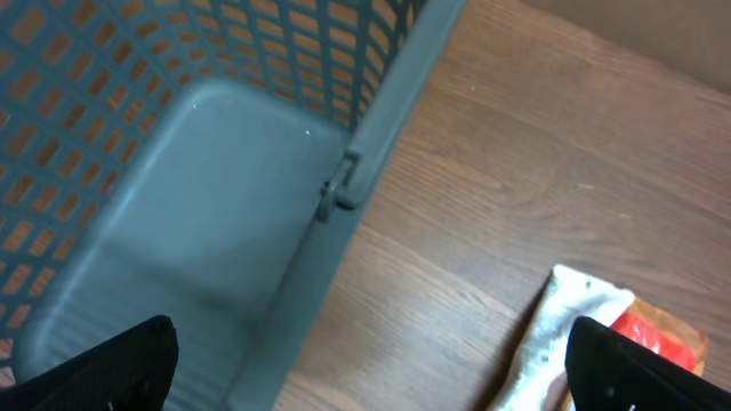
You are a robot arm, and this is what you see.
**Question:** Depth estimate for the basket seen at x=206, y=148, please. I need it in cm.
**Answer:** 41.3 cm

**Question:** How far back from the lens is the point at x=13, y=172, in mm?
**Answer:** 282 mm

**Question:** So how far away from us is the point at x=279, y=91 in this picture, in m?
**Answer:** 0.409 m

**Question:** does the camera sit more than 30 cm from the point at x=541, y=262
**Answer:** yes

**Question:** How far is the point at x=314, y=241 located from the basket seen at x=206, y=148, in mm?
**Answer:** 328 mm

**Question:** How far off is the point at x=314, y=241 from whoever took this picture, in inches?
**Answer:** 5.4 in

